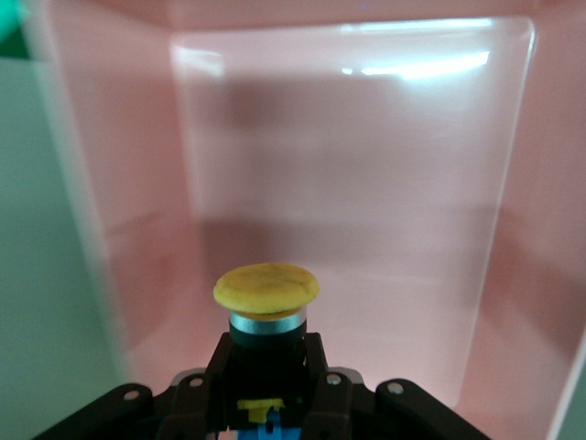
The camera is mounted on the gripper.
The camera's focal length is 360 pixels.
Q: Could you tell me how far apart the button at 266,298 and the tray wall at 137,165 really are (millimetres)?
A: 137 mm
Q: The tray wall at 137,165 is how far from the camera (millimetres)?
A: 213 mm
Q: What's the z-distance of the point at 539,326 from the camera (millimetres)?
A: 183 mm
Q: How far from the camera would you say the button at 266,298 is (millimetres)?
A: 125 mm
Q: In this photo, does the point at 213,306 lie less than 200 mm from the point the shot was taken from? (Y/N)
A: N
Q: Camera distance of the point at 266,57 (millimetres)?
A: 223 mm
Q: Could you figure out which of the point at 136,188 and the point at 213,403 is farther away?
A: The point at 136,188
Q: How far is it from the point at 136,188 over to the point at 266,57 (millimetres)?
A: 115 mm
